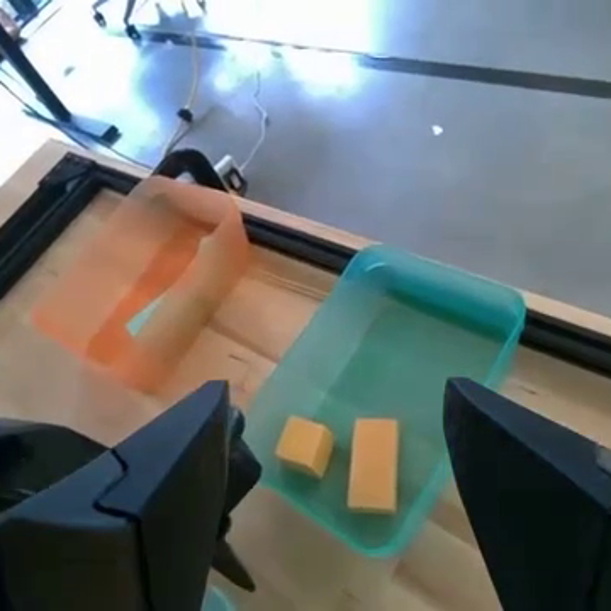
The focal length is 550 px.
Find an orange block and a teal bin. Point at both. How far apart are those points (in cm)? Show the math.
Orange block: pixel (375, 435), depth ≈ 38.4 cm
Teal bin: pixel (418, 323), depth ≈ 43.4 cm
Difference across the image ≈ 8.7 cm
Depth difference = 43.4 - 38.4 = 5.0 cm
Total distance = √(difference across the image² + depth difference²) = √(8.7² + 5.0²) = 10.0 cm
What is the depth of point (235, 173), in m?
2.089
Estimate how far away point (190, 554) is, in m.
0.080
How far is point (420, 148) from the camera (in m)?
1.888
